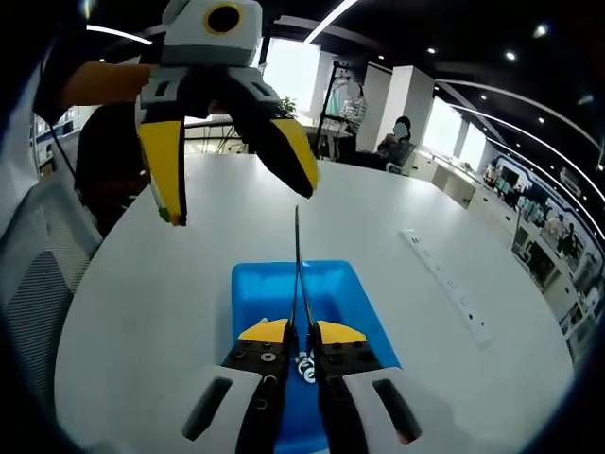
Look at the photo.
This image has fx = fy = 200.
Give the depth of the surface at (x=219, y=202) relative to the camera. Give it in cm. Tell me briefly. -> From where the picture was taken, the surface at (x=219, y=202) is about 36.3 cm away.
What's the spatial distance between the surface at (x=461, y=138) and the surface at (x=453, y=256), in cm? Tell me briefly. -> The distance from the surface at (x=461, y=138) to the surface at (x=453, y=256) is 558.0 cm.
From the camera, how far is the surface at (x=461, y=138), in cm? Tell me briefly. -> Relative to the camera, the surface at (x=461, y=138) sits at a depth of 357.1 cm.
